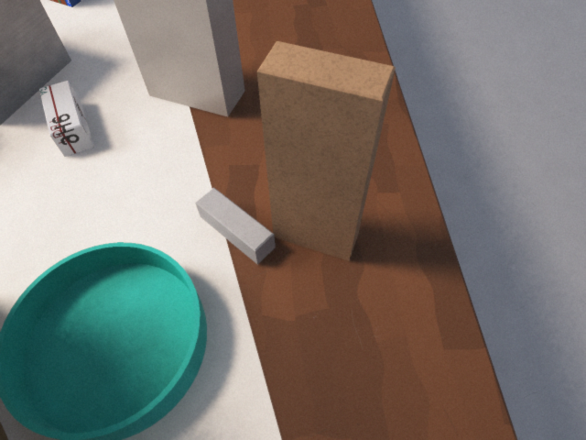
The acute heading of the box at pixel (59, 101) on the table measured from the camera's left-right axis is 64 deg.
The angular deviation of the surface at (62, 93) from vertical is 90 deg.
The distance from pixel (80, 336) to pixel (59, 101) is 0.167 meters.
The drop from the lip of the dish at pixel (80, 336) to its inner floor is 0.019 meters.
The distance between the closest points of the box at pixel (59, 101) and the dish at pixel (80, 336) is 0.096 meters.
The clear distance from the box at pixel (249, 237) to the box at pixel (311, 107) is 0.005 meters.
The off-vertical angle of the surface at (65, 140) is 0 deg.
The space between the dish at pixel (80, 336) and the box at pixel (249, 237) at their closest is 0.033 meters.
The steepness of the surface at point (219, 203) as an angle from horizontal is 0 deg.
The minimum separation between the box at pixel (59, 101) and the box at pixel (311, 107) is 0.146 meters.
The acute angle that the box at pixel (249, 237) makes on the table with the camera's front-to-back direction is 47 deg.
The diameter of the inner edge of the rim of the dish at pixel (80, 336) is 0.090 meters.
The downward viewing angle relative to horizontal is 57 deg.
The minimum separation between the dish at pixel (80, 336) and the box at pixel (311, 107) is 0.055 meters.
